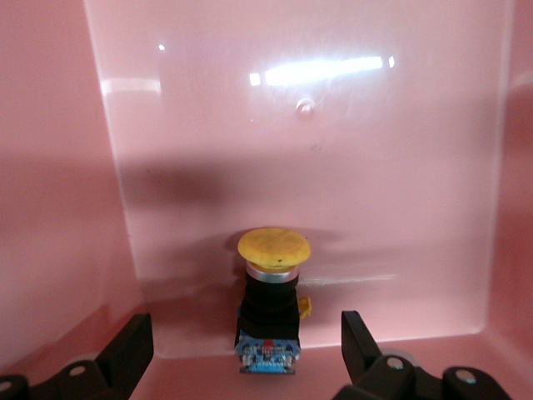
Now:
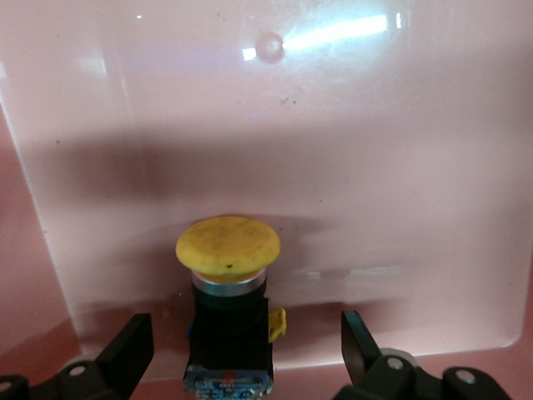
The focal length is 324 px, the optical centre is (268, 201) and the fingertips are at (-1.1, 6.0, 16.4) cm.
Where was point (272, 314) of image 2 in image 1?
[301, 301]
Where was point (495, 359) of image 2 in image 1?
[466, 343]
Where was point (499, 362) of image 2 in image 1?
[469, 345]
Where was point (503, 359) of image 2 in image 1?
[473, 343]
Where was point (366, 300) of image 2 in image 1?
[369, 294]
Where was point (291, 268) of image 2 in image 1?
[315, 267]
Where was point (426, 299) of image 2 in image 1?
[413, 295]
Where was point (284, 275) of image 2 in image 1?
[310, 272]
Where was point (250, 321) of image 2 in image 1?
[286, 303]
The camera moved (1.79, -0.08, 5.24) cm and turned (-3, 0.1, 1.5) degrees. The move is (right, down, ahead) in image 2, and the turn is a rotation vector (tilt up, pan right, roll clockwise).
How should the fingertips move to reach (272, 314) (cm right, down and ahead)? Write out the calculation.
Match in image 1: (301, 301)
Lens distortion: small
With the camera's turn undone = (301, 301) rotated by (3, -0.1, -1.5) degrees = (302, 282)
Shift in y = 282 − 314 = -32 px
Pixels from centre = 282 − 201 = 81 px
Depth = (focal length × move down − pixels from centre × move ahead) / shift = (324 × (-0.08) − 81 × 5.24) / (-32) = (-25.92 − 424.44) / (-32) = -450.36 / (-32) = 14.1 cm
Right of the camera = (x − centre x) × depth / focal length = (272 − 268) × 14.1 / 324 = 0.2 cm
Down from the camera = (y − centre y) × depth / focal length = (314 − 201) × 14.1 / 324 = 4.9 cm
Offset = (right, down, depth) − fingertips = (0.2, 4.9, 14.1) − (-1.1, 6.0, 16.4) = (1.3, -1.1, -2.3) cm
Would the fingertips close on that exact spot? maybe
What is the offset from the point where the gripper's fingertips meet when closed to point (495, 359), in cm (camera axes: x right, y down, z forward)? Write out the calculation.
Match in image 1: (466, 343)
Lens distortion: small
With the camera's turn undone = (466, 343) rotated by (3, -0.1, -1.5) degrees = (464, 318)
Shift in y = 318 − 359 = -41 px
Pixels from centre = 318 − 201 = 117 px
Depth = (focal length × move down − pixels from centre × move ahead) / shift = (324 × (-0.08) − 117 × 5.24) / (-41) = (-25.92 − 613.08) / (-41) = -639 / (-41) = 15.6 cm
Right of the camera ≈ 11.1 cm
Down from the camera ≈ 7.7 cm
Offset = (right, down, depth) − fingertips = (11.1, 7.7, 15.6) − (-1.1, 6.0, 16.4) = (12.2, 1.7, -0.8) cm
Would the fingertips close on that exact spot? no
